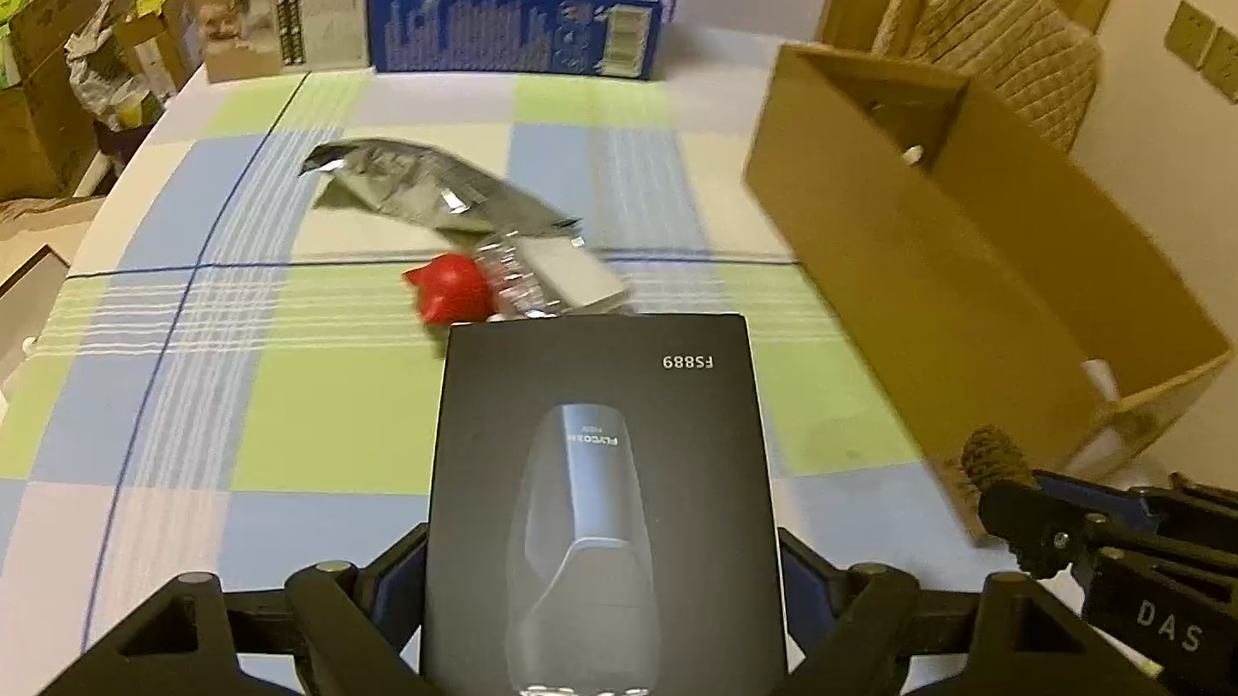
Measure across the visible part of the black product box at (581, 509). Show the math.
True size ≈ 7.5 cm
Opposite edges: (431, 501), (773, 521)
Apparent size = √((773 - 431)² + (521 - 501)²) = 343 px
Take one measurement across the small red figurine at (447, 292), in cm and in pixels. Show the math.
True size ≈ 3.9 cm
Opposite edges: (417, 305), (484, 278)
Apparent size = √((484 - 417)² + (305 - 278)²) = 72 px
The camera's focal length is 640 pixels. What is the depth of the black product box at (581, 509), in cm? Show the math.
Depth = focal length · true size / apparent size = 640 · 7.5 / 343 = 14.0 cm
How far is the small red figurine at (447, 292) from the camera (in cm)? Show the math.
Depth = focal length · true size / apparent size = 640 · 3.9 / 72 = 34.7 cm
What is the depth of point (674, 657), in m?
0.12
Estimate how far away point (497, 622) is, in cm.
12.4
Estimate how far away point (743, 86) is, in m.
0.62
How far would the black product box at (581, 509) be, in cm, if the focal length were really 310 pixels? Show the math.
Depth = focal length · true size / apparent size = 310 · 7.5 / 343 = 6.8 cm
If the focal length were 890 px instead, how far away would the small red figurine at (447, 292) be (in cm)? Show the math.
Depth = focal length · true size / apparent size = 890 · 3.9 / 72 = 48.2 cm
